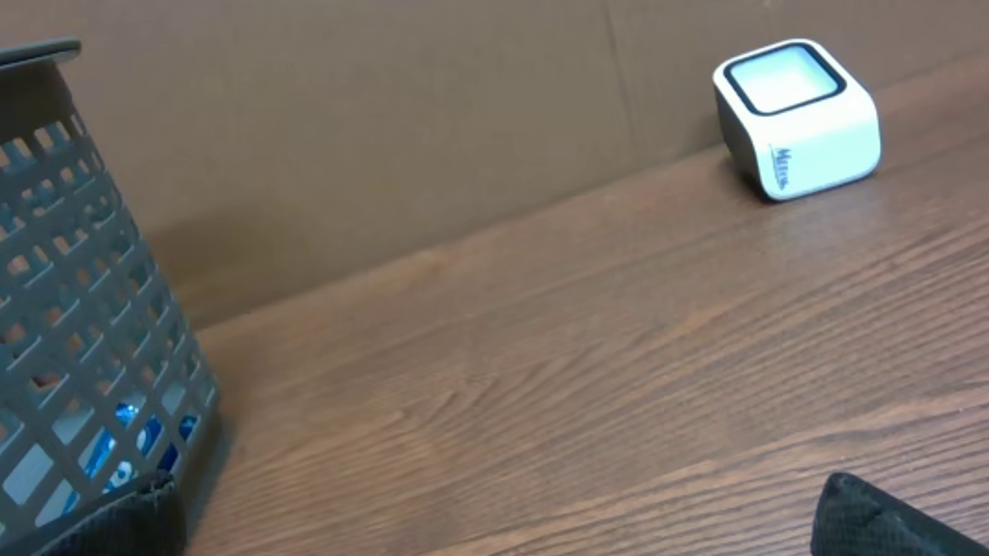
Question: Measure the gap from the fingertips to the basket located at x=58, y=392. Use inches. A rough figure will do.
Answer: 11 in

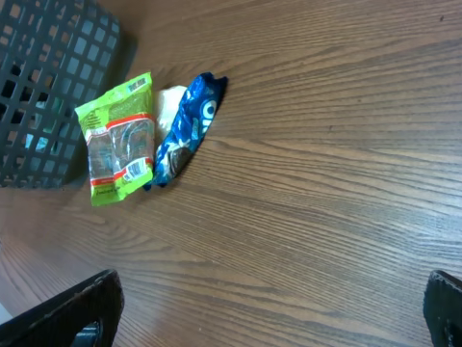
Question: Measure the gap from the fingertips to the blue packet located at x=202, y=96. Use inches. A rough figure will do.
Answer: 15 in

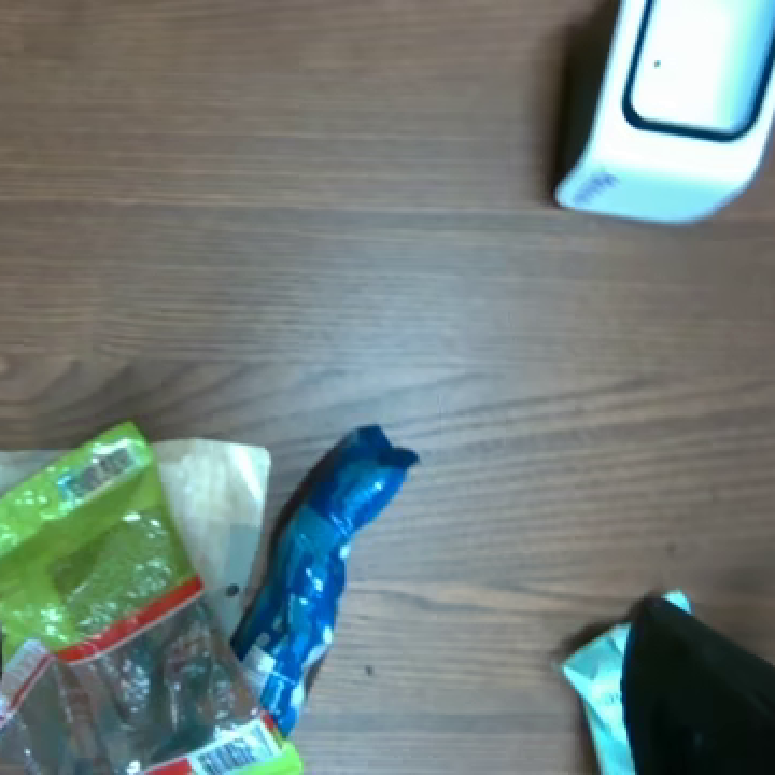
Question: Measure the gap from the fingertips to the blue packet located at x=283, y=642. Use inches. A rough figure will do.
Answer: 11 in

